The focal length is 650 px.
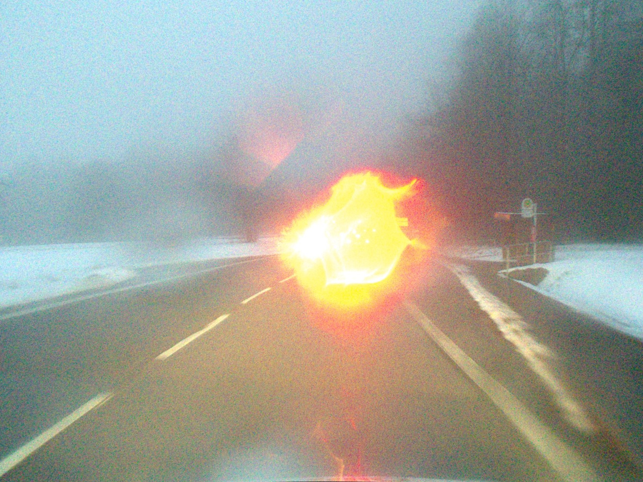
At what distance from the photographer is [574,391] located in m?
6.41

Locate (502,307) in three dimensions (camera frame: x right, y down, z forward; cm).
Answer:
(378, 132, 1350)

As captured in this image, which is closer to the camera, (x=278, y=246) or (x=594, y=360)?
(x=594, y=360)

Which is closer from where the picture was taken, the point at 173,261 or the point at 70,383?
the point at 70,383

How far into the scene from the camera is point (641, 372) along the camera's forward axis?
693cm

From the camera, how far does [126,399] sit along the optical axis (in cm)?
582

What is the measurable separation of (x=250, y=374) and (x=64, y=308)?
6701mm

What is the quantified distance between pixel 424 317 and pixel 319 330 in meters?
3.03

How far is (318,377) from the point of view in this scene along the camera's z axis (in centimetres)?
693

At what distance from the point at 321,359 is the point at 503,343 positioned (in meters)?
3.25

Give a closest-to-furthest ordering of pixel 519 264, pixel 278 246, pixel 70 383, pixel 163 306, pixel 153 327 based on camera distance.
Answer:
pixel 70 383 → pixel 153 327 → pixel 163 306 → pixel 519 264 → pixel 278 246

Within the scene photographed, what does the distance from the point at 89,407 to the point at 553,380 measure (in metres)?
4.74

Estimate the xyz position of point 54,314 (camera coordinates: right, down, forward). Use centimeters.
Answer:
(-464, 122, 1130)

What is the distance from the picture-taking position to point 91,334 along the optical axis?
30.0ft

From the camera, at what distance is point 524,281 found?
22.3 meters

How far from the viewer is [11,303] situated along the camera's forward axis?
1248 centimetres

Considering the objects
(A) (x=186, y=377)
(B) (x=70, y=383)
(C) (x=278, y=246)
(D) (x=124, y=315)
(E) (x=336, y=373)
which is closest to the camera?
(B) (x=70, y=383)

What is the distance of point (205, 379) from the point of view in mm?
6666

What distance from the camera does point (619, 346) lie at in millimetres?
8561

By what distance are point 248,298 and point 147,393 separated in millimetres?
8447

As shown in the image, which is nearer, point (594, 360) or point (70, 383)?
point (70, 383)

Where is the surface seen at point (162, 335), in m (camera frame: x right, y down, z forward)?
(-2.29, 1.29, 9.33)

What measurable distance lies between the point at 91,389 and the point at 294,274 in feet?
57.4
